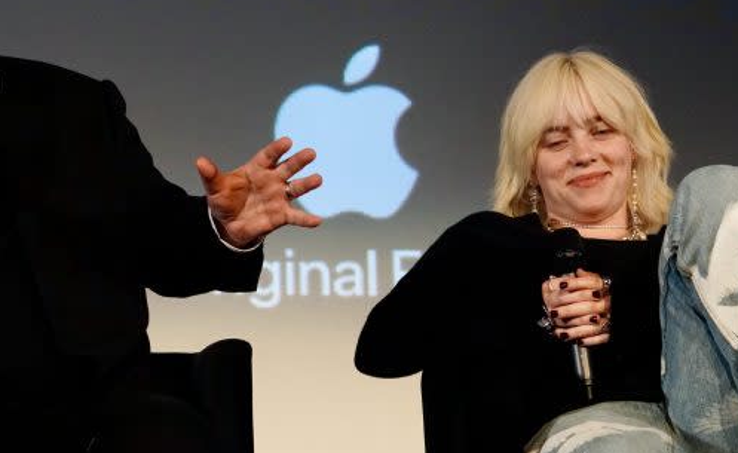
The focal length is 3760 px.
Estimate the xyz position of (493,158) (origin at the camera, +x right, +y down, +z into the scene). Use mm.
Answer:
(260, -143, 7859)

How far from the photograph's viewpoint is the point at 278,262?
25.4 ft

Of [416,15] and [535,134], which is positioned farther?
[416,15]

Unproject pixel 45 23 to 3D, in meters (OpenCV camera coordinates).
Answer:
(-0.67, -0.42, 7.80)

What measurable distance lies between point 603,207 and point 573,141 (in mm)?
122

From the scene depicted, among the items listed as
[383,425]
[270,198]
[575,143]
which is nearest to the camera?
[270,198]

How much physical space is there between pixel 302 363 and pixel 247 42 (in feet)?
2.30

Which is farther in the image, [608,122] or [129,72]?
[129,72]

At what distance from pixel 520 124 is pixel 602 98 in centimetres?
14

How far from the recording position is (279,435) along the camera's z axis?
7.60 metres

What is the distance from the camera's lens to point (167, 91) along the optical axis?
780cm

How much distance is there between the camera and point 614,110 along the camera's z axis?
20.5 feet

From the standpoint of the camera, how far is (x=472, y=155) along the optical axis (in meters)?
7.85

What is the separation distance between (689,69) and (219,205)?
2966mm

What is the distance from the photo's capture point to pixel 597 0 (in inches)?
317

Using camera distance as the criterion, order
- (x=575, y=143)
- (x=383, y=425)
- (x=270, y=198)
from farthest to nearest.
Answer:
(x=383, y=425) > (x=575, y=143) > (x=270, y=198)

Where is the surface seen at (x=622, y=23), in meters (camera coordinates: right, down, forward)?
(0.54, -0.43, 8.04)

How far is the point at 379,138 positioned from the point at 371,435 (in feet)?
2.14

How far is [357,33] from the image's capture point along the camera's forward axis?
310 inches

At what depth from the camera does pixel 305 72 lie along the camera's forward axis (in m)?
7.85

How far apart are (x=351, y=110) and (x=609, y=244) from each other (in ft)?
6.67

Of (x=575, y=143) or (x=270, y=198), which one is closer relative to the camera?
(x=270, y=198)

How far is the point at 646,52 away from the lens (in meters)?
8.02
